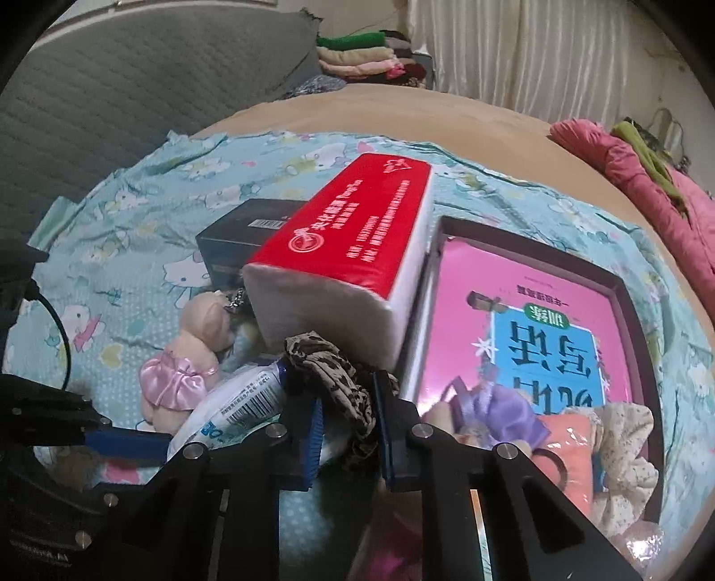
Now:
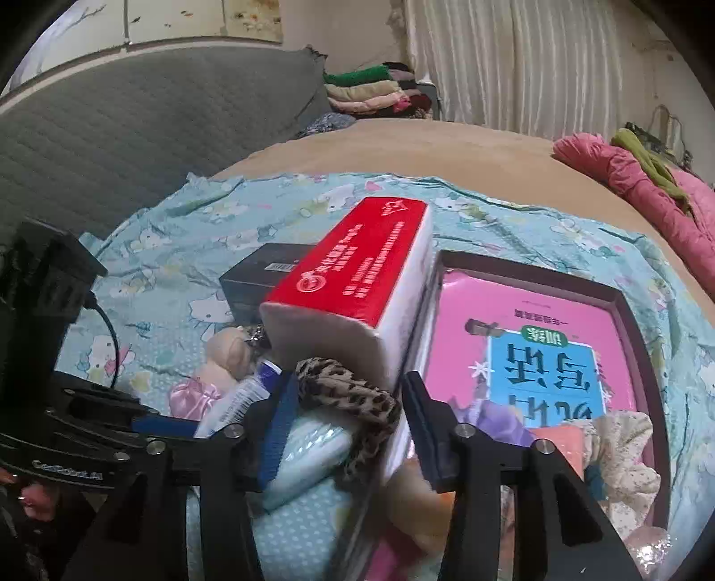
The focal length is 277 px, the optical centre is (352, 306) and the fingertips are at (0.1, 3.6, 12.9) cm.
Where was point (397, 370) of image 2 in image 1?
[400, 346]
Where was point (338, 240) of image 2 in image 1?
[335, 195]
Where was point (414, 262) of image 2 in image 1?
[422, 225]
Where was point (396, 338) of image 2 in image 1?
[404, 311]
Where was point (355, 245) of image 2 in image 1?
[356, 201]
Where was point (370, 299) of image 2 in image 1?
[379, 264]
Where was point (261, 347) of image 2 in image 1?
[241, 314]
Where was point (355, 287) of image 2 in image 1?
[361, 248]
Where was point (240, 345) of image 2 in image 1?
[217, 312]
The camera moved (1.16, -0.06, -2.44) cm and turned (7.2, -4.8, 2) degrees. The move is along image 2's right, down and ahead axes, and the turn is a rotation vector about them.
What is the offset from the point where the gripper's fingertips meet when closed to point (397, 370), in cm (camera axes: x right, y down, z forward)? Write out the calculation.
Same point in image 1: (400, 346)
Lens distortion: small
With the camera's turn undone = (400, 346) rotated by (-7.2, 4.8, -2) degrees = (428, 381)
Disparity in x = 428 - 397 = 31 px
Pixels from centre = 428 - 352 = 76 px
Depth = (focal length * move right - pixels from centre * move ahead) / disparity = (277 * 1.16 - 76 * (-2.44)) / 31 = (321.32 - (-185.44)) / 31 = 506.76 / 31 = 16.3 cm
Right of the camera = (x - centre x) * depth / focal length = (397 - 352) * 16.3 / 277 = 2.6 cm
Down from the camera = (y - centre y) * depth / focal length = (370 - 306) * 16.3 / 277 = 3.8 cm
From the fingertips = (right, down, depth) - fingertips = (2.6, 3.8, 16.3) - (0.1, 3.6, 12.9) = (2.5, 0.2, 3.4) cm
Would the fingertips close on that exact spot? no
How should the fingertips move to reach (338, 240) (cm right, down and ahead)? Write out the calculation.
Same point in image 1: (335, 195)
Lens distortion: small
With the camera's turn undone = (335, 195) rotated by (-7.2, 4.8, -2) degrees = (355, 234)
Disparity in x = 355 - 338 = 17 px
Pixels from centre = 355 - 352 = 3 px
Depth = (focal length * move right - pixels from centre * move ahead) / disparity = (277 * 1.16 - 3 * (-2.44)) / 17 = (321.32 - (-7.32)) / 17 = 328.64 / 17 = 19.3 cm
Right of the camera = (x - centre x) * depth / focal length = (338 - 352) * 19.3 / 277 = -1.0 cm
Down from the camera = (y - centre y) * depth / focal length = (240 - 306) * 19.3 / 277 = -4.6 cm
From the fingertips = (right, down, depth) - fingertips = (-1.0, -4.6, 19.3) - (0.1, 3.6, 12.9) = (-1.1, -8.2, 6.4) cm
Would the fingertips close on that exact spot? no
